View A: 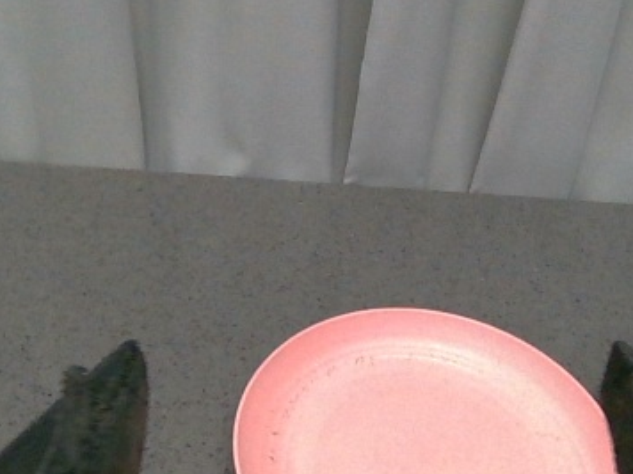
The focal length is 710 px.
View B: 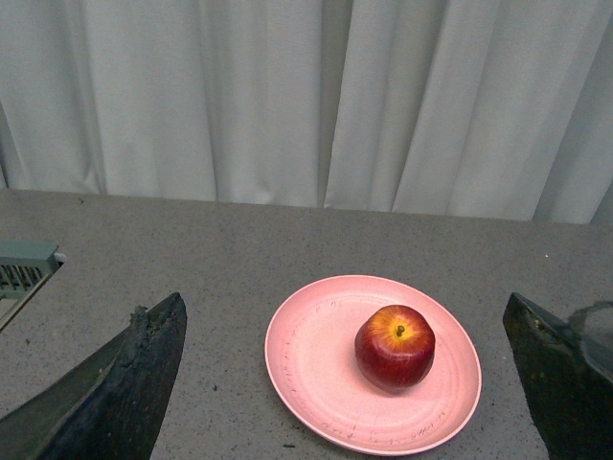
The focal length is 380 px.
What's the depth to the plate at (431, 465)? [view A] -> It's 16.8 inches away.
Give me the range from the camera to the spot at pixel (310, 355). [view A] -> Roughly 18.7 inches from the viewpoint.
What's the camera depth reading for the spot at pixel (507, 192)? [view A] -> Around 28.0 inches.
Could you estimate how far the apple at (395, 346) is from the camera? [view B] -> It's roughly 14.0 inches from the lens.
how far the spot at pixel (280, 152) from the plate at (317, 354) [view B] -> Somewhere around 14.0 inches.
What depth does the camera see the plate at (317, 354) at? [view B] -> The plate at (317, 354) sits about 16.7 inches away.
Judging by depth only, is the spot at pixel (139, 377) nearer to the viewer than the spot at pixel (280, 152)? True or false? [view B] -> True
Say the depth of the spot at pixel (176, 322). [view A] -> Close to 20.7 inches.
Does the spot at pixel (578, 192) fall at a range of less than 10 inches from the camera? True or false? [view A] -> False
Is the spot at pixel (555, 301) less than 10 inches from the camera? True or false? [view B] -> False
